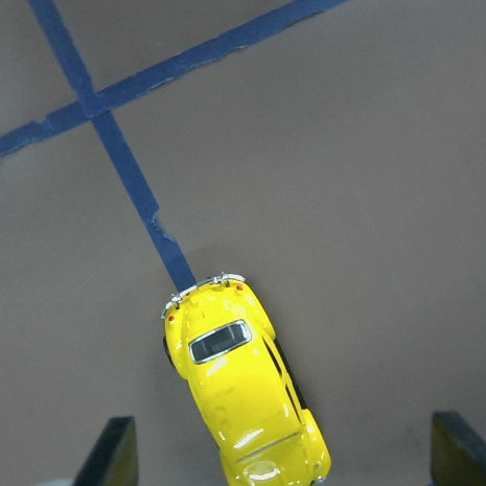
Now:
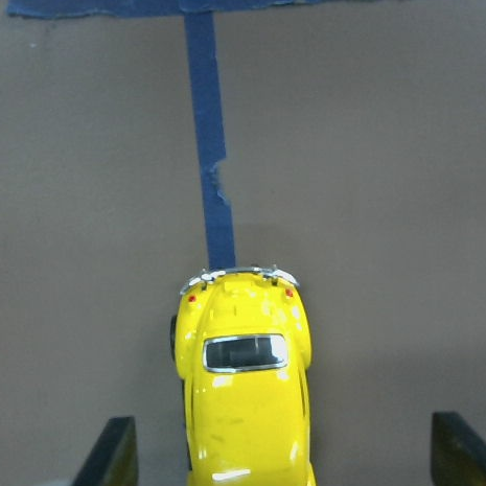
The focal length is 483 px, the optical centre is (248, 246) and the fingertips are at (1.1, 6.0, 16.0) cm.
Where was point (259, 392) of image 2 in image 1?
[238, 364]
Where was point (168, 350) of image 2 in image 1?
[169, 363]
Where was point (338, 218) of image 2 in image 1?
[258, 222]
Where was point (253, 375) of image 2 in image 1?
[230, 354]
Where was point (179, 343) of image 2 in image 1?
[173, 354]
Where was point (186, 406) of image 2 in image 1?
[194, 397]
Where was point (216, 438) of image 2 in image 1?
[219, 408]
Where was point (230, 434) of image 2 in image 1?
[227, 402]
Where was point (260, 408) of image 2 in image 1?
[242, 375]
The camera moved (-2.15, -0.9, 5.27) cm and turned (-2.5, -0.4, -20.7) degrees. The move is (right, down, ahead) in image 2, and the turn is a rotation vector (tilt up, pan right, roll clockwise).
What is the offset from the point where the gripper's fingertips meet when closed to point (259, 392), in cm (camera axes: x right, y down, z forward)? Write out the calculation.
Match in image 1: (238, 364)
Lens distortion: small
Corrected for the turn = (238, 364) rotated by (2.5, 0.4, 20.7) degrees = (204, 332)
Parallax in y = 332 − 392 = -60 px
Pixels from centre = 332 − 246 = 86 px
Depth = (focal length × move down − pixels from centre × move ahead) ÷ parallax = (483 × (-0.9) − 86 × 5.27) ÷ (-60) = (-434.7 − 453.22) ÷ (-60) = -887.92 ÷ (-60) = 14.8 cm
Right of the camera = (x − centre x) × depth ÷ focal length = (259 − 248) × 14.8 ÷ 483 = 0.3 cm
Down from the camera = (y − centre y) × depth ÷ focal length = (392 − 246) × 14.8 ÷ 483 = 4.5 cm
From the fingertips = (right, down, depth) − fingertips = (0.3, 4.5, 14.8) − (1.1, 6.0, 16.0) = (-0.8, -1.5, -1.2) cm
Is that point where the fingertips would close? maybe
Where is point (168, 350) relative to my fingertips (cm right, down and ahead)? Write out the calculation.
Match in image 1: (169, 363)
Lens distortion: small
Corrected for the turn = (169, 363) rotated by (2.5, 0.4, 20.7) degrees = (141, 307)
Parallax in y = 307 − 350 = -43 px
Pixels from centre = 307 − 246 = 61 px
Depth = (focal length × move down − pixels from centre × move ahead) ÷ parallax = (483 × (-0.9) − 61 × 5.27) ÷ (-43) = (-434.7 − 321.47) ÷ (-43) = -756.17 ÷ (-43) = 17.6 cm
Right of the camera = (x − centre x) × depth ÷ focal length = (168 − 248) × 17.6 ÷ 483 = -2.9 cm
Down from the camera = (y − centre y) × depth ÷ focal length = (350 − 246) × 17.6 ÷ 483 = 3.8 cm
From the fingertips = (right, down, depth) − fingertips = (-2.9, 3.8, 17.6) − (1.1, 6.0, 16.0) = (-4.0, -2.2, 1.6) cm
Is that point where the fingertips would close? no
